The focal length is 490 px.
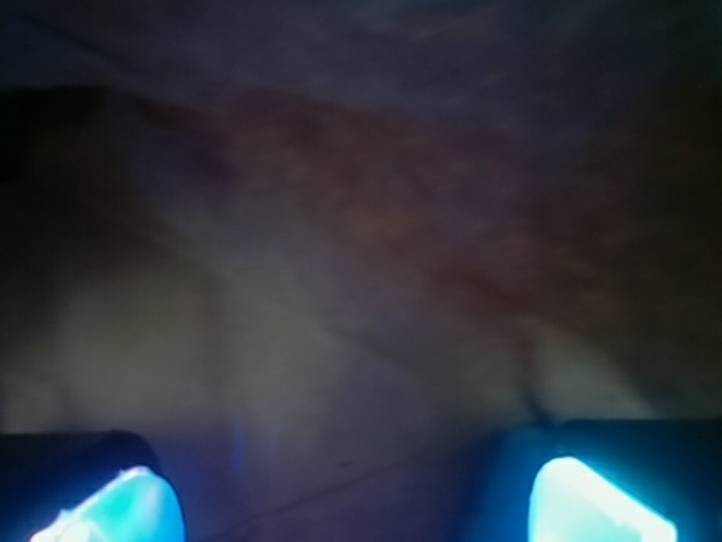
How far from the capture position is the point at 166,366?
0.325 feet

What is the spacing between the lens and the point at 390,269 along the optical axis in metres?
0.107

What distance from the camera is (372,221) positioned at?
0.353ft

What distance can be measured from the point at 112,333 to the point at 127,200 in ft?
0.094

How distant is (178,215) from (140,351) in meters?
0.030

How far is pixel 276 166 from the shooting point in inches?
4.24

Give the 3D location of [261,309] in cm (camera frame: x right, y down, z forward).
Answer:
(-2.1, 0.8, 10.3)

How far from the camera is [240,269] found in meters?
0.104

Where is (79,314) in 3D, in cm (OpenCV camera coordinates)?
(-5.9, 0.9, 9.9)

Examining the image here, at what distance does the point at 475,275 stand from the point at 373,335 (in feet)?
0.084

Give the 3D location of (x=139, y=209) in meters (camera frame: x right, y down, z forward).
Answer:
(-0.048, -0.013, 0.104)

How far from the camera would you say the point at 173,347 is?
0.100 meters

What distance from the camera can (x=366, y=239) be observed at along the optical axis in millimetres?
107

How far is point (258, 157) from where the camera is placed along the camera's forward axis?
0.353 ft

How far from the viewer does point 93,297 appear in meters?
0.100
